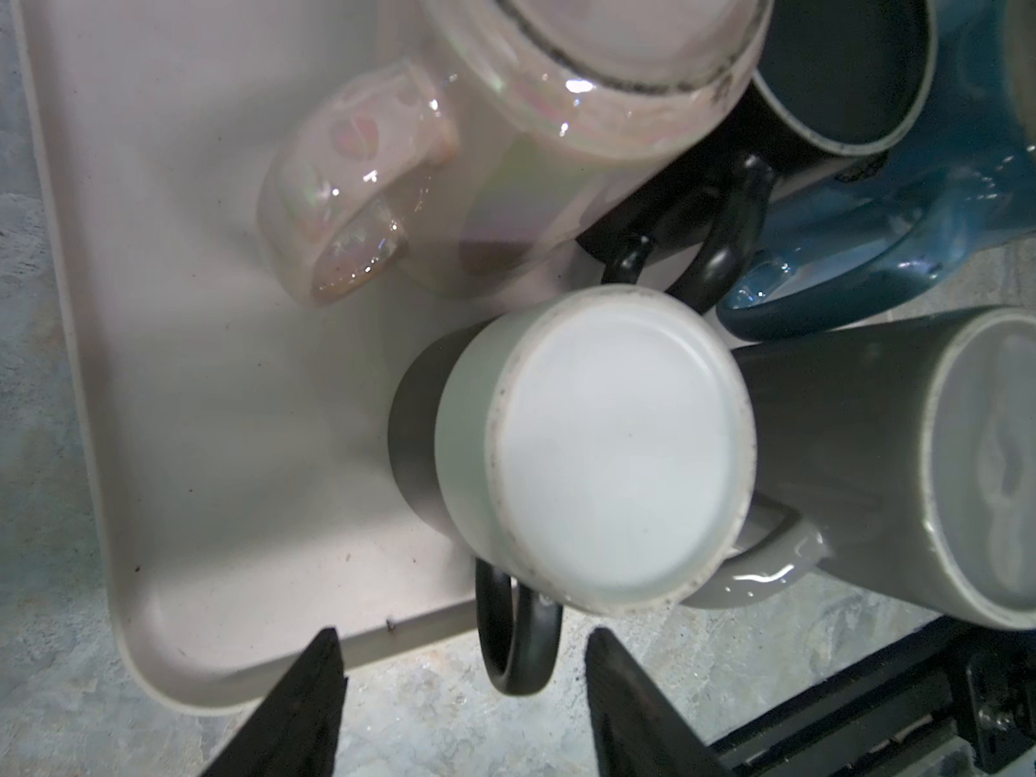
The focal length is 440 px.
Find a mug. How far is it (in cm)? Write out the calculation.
Pixel: (926, 422)
Endpoints: (887, 594), (907, 320)
Span in pixels = √((907 − 887)² + (594 − 320)²) = 275 px
Real span ≈ 6.9 cm
Distance from the camera = focal length × real span / span in pixels = 440 × 6.9 / 275 = 11.0 cm
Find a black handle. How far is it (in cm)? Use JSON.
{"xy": [520, 640], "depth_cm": 13.0}
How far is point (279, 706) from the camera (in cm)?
7.1
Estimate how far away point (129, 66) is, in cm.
16.4
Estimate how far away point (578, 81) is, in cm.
8.4
